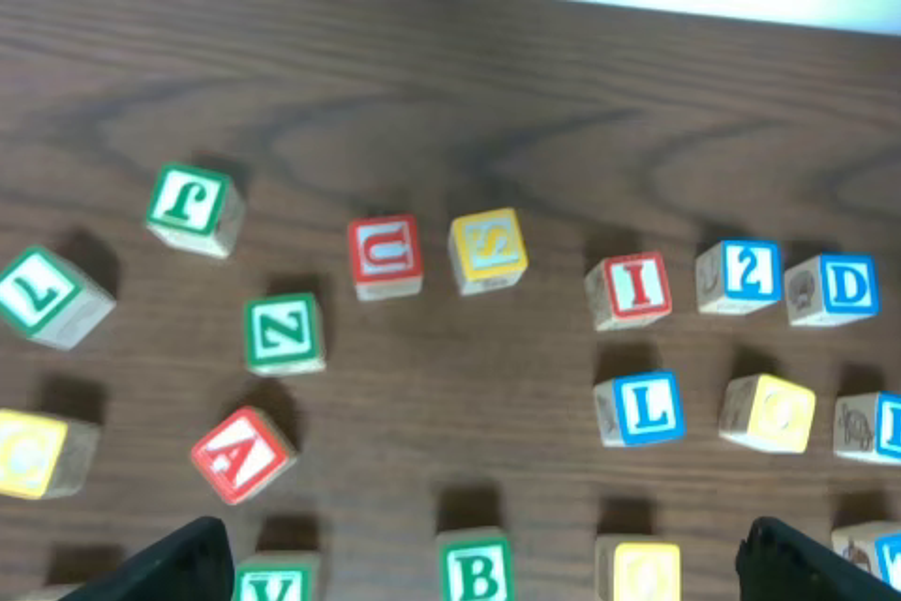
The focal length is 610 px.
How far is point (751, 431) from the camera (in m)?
0.281
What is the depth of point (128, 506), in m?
0.269
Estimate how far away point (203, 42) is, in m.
0.313
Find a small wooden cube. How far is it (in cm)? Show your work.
Location: (45, 297)
Edge pixels: (18, 331), (76, 269)
Span in pixels = √((76 − 18)² + (331 − 269)²) = 85 px
Real span ≈ 3.3 cm
Distance from the camera = focal length × real span ÷ span in pixels = 610 × 3.3 ÷ 85 = 23.7 cm
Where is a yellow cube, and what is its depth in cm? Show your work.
Location: (487, 250)
Edge pixels: (450, 260), (522, 242)
Span in pixels = √((522 − 450)² + (260 − 242)²) = 74 px
Real span ≈ 3.4 cm
Distance from the camera = focal length × real span ÷ span in pixels = 610 × 3.4 ÷ 74 = 28.0 cm
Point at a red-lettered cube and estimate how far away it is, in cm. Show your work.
Location: (244, 453)
Edge pixels: (209, 482), (274, 429)
Span in pixels = √((274 − 209)² + (482 − 429)²) = 84 px
Real span ≈ 3.3 cm
Distance from the camera = focal length × real span ÷ span in pixels = 610 × 3.3 ÷ 84 = 24.0 cm
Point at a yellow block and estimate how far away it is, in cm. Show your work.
Location: (646, 560)
Edge pixels: (614, 581), (680, 581)
Span in pixels = 680 − 614 = 66 px
Real span ≈ 2.9 cm
Distance from the camera = focal length × real span ÷ span in pixels = 610 × 2.9 ÷ 66 = 26.8 cm
